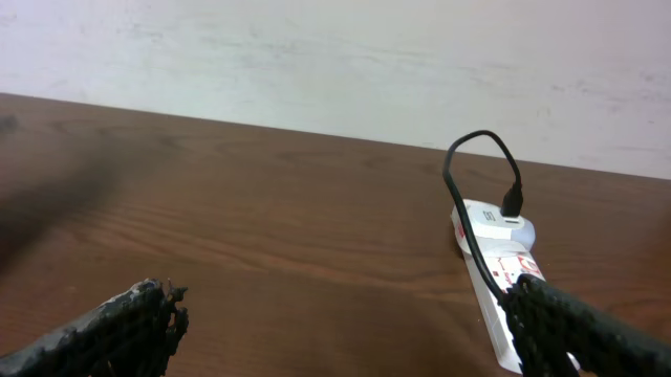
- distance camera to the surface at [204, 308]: 28.4 cm
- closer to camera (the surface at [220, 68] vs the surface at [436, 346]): The surface at [436, 346]
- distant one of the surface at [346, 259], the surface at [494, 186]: The surface at [494, 186]
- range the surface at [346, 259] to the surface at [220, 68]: 40.8 cm
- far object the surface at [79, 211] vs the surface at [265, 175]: The surface at [265, 175]
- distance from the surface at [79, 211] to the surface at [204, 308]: 22.0 cm
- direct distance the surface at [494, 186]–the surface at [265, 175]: 32.7 cm
